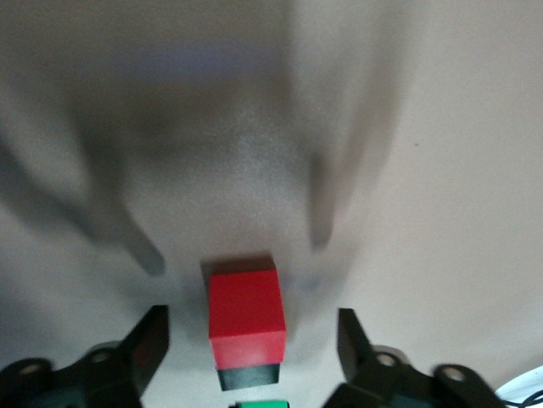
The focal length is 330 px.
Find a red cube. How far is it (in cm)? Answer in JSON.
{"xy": [244, 316], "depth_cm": 14.2}
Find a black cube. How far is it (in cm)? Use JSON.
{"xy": [251, 374], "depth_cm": 16.1}
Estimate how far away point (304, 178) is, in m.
0.13
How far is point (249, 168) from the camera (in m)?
0.12
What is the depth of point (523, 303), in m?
0.24
